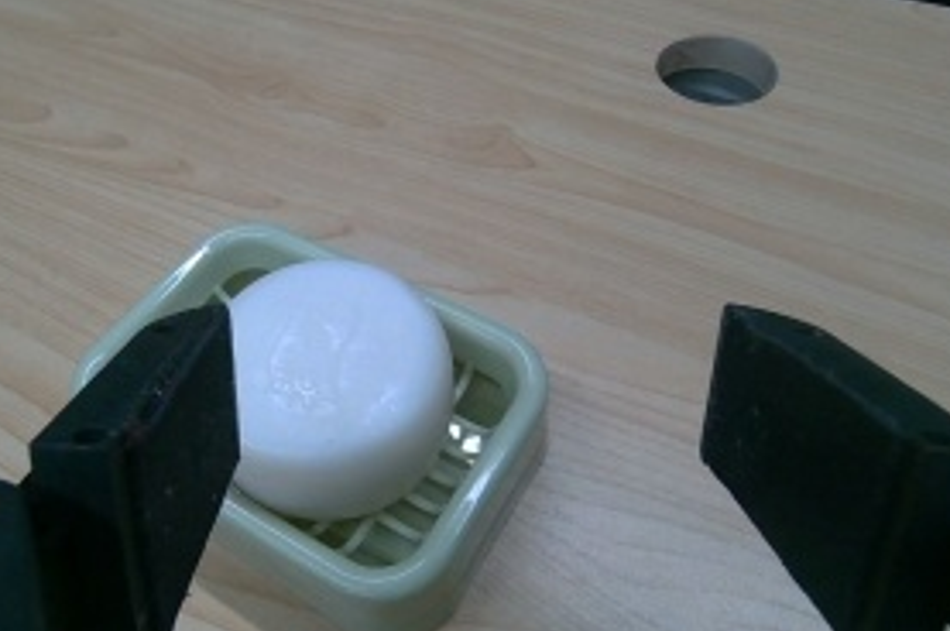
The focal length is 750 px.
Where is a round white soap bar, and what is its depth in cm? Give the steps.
Location: (344, 354)
Edges: (338, 261), (348, 514)
Size in pixels = √((348 - 338)² + (514 - 261)²) = 253 px
Actual size ≈ 6.6 cm
Depth = focal length · actual size / size in pixels = 750 · 6.6 / 253 = 19.6 cm
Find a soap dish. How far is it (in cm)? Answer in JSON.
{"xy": [378, 567], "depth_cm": 18.3}
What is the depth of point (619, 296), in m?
0.253
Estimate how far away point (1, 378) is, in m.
0.253
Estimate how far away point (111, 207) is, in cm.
30.0
